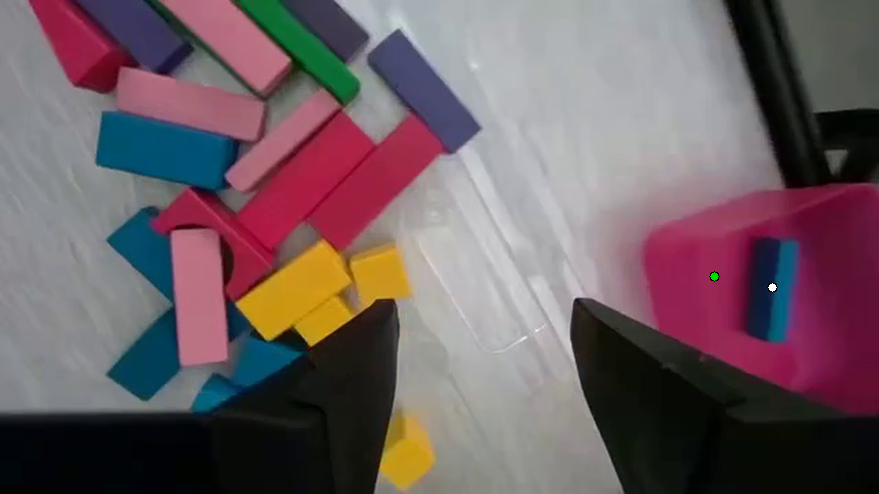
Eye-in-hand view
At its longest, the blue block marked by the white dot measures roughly seven centimetres.
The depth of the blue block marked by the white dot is thirty-one centimetres.
